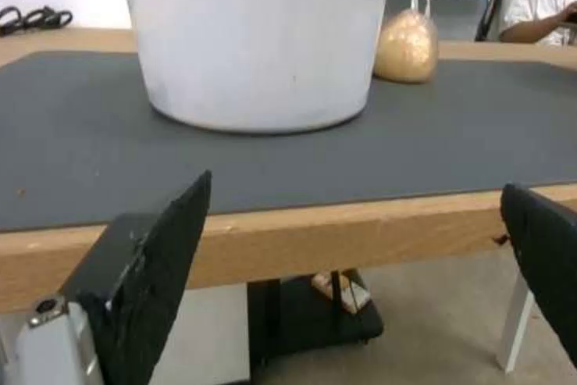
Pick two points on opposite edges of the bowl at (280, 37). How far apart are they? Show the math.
Real span: about 18.5 cm
Edges: (133, 31), (376, 42)
Apparent span = sqrt((376 - 133)^2 + (42 - 31)^2) = 243 px
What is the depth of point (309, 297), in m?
1.328
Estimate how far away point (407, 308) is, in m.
1.416
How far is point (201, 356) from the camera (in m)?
1.031
